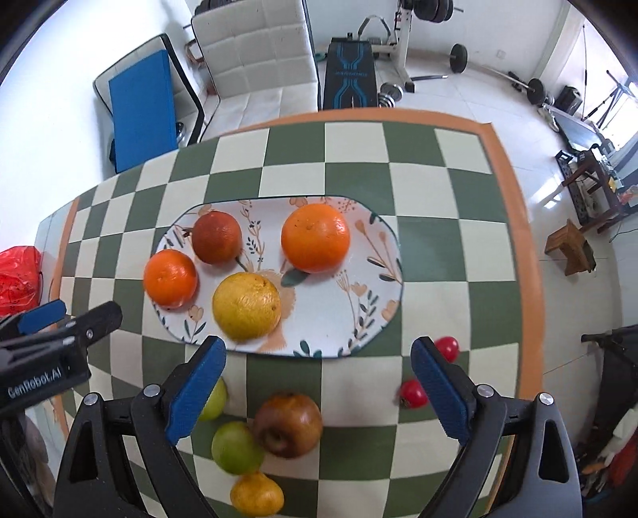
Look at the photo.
Q: Hey, can you tell me if the orange @ (315, 234) is wider than 89 mm?
[A] Yes
[B] No
A: [B] No
Q: Image-space vertical direction needed to move the fruit-bearing plate @ (333, 313) onto the orange @ (315, 234): up or down?
[A] up
[B] down
A: [A] up
